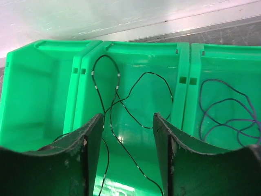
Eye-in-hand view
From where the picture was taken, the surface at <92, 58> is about 19.1 cm away.
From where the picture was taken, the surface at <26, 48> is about 23.7 cm away.
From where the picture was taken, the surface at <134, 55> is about 21.3 cm away.
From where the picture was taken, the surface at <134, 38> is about 27.0 cm away.
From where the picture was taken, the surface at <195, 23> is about 24.2 cm away.
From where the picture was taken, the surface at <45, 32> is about 26.4 cm away.
